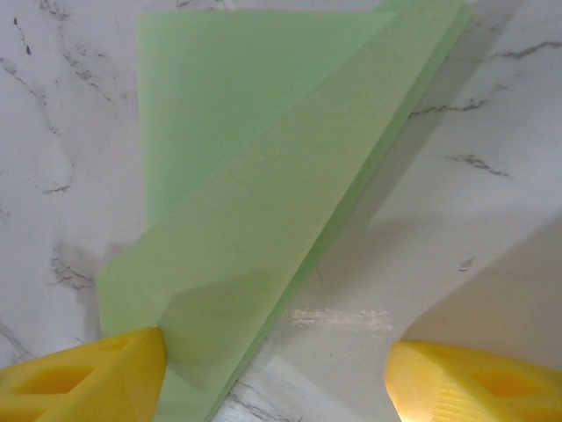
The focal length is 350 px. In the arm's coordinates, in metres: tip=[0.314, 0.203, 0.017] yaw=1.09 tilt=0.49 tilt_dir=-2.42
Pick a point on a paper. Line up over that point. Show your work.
Paper: pixel (215, 272)
Spot straight below the gripper: (297, 329)
Offset right in the picture: about -0.018 m
Offset up in the picture: about 0.020 m
Picture right, in the arm's axes = (cos(yaw), sin(yaw)) = (cos(1.09), sin(1.09)) = (0.462, 0.887)
Picture up, in the arm's axes = (-sin(yaw), cos(yaw)) = (-0.887, 0.462)
Move = offset right * picture right + offset up * picture up = -0.018 * (0.462, 0.887) + 0.020 * (-0.887, 0.462) = (-0.026, -0.007) m
New position = tip + move = (0.314, 0.203) + (-0.026, -0.007) = (0.288, 0.196) m
Length of the move = sqrt((-0.026)^2 + (-0.007)^2) = 0.027 m
Lined up already (within 0.02 m)? 0.027 >= 0.02, so no
